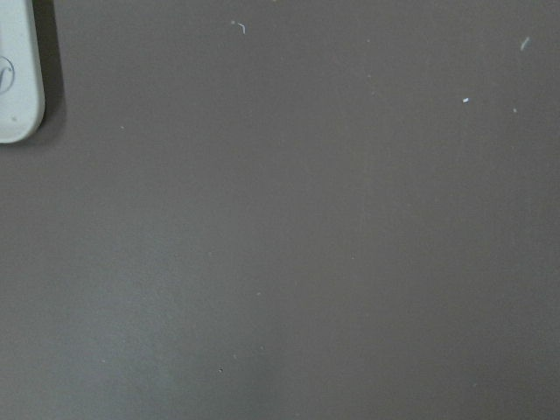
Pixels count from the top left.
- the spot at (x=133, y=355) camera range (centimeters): 36
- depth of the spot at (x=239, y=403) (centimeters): 35
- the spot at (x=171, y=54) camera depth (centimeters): 29
